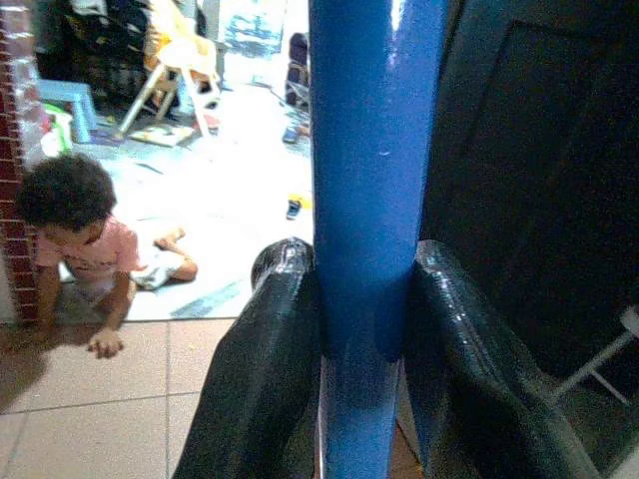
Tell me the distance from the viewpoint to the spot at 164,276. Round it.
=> approx. 125 cm
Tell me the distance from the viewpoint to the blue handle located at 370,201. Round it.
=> approx. 7 cm
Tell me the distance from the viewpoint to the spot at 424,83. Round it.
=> approx. 7 cm
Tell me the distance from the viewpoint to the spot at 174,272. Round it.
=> approx. 128 cm
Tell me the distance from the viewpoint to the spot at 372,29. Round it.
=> approx. 6 cm
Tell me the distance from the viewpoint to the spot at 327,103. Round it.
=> approx. 7 cm
